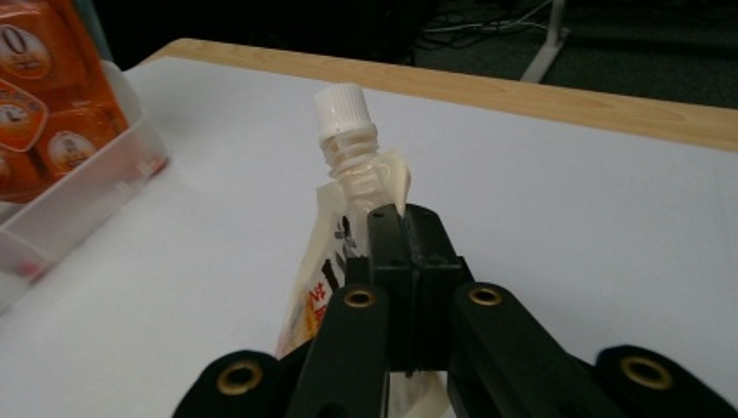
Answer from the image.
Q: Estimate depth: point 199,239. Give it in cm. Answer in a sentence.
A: The z-distance from the camera to point 199,239 is 29.2 centimetres.
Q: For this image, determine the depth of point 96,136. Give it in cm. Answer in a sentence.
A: Measured from the camera, point 96,136 is 32.5 centimetres away.
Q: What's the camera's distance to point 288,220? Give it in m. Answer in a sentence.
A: From where the picture was taken, point 288,220 is about 0.287 metres away.
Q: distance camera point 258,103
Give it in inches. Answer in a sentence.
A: Point 258,103 is at a depth of 15.9 inches.
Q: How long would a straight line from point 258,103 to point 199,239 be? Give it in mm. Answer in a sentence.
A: Point 199,239 lies at a distance from point 258,103 of about 177 millimetres.
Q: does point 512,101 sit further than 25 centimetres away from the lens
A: yes
